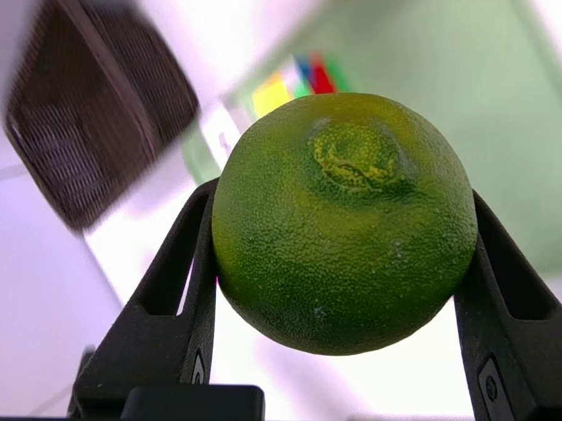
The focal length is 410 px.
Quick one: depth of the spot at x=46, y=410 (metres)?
Looks like 0.69 m.
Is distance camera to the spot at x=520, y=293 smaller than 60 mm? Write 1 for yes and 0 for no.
0
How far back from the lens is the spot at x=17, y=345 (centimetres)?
About 69 cm from the camera.
